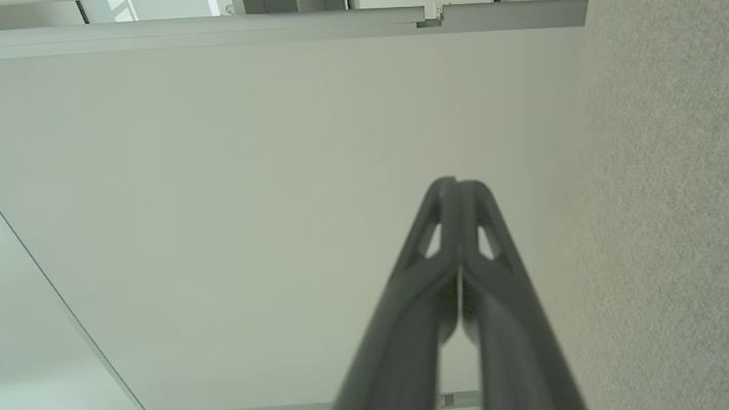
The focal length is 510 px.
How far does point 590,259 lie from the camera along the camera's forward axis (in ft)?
1.23

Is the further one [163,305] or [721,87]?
[163,305]

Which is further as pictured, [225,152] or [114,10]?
[225,152]

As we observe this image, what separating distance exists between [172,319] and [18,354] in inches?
14.59

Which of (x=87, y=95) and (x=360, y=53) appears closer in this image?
(x=360, y=53)

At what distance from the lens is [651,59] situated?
0.806 ft

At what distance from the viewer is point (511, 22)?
2.195 feet

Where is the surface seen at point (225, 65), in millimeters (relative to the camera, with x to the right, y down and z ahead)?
(-200, -205, 754)

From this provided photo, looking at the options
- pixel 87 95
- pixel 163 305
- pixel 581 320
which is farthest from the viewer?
pixel 163 305

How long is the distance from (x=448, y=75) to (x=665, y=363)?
55.0 centimetres

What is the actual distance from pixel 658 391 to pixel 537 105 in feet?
1.82

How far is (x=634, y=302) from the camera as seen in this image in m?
0.29

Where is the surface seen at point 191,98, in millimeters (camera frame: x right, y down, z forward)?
(-258, -162, 796)

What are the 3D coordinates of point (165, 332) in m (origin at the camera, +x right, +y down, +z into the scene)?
(-0.411, 0.265, 1.168)

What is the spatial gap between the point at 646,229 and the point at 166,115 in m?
0.73

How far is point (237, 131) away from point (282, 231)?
217 mm

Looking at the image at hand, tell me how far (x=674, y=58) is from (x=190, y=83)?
0.70 meters

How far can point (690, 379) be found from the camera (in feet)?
0.77

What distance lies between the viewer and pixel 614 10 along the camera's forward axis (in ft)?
0.97

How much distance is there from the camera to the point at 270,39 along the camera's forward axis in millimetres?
721

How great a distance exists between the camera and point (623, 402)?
12.81 inches

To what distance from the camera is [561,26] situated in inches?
26.16

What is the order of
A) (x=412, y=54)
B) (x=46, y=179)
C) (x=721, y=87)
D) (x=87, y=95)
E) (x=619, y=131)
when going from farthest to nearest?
(x=46, y=179), (x=87, y=95), (x=412, y=54), (x=619, y=131), (x=721, y=87)
